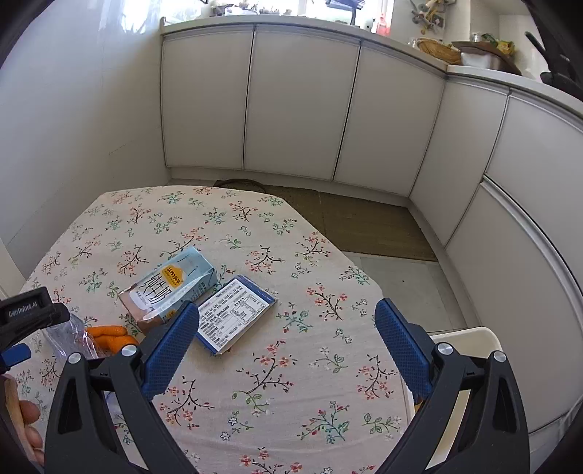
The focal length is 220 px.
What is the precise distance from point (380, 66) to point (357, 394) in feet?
3.157

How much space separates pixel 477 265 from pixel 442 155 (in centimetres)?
46.1

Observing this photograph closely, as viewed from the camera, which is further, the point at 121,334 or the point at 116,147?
the point at 116,147

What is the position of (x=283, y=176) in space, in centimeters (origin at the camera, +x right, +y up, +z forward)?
(-1.6, 28.6, 97.0)

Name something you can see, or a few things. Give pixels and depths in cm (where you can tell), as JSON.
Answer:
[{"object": "carton", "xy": [171, 288], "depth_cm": 23.1}, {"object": "brown mat", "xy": [364, 226], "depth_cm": 86.4}, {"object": "flat blue packet", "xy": [235, 314], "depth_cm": 22.5}, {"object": "peel", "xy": [109, 337], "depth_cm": 16.5}, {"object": "bottle", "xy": [69, 335]}]

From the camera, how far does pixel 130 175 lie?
675mm

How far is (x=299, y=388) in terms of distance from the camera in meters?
0.186

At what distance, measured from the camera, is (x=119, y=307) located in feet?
0.712

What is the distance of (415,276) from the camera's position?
685 mm

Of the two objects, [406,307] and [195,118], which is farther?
[195,118]

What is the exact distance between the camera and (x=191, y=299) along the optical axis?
0.771 ft

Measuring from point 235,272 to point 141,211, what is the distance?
22.6 cm

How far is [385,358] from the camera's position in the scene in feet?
0.705

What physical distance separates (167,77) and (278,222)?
2.772 ft

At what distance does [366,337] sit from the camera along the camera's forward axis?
0.236 m

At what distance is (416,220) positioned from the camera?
0.949 metres

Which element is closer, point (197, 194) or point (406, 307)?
point (197, 194)

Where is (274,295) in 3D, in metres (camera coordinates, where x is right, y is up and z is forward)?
(-0.015, -0.066, 0.272)
